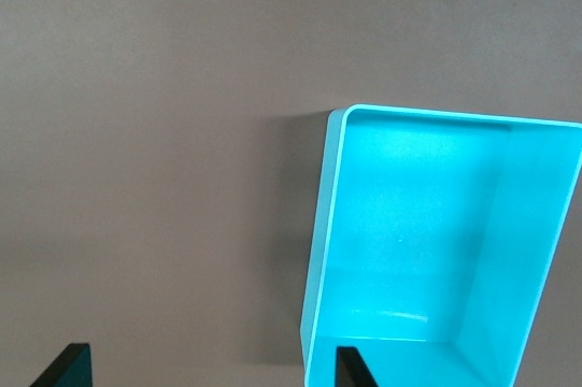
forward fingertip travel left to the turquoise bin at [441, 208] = 35.5 cm
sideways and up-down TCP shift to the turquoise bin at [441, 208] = Right by 26.0 cm, up by 1.3 cm
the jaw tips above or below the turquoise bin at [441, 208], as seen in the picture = Below
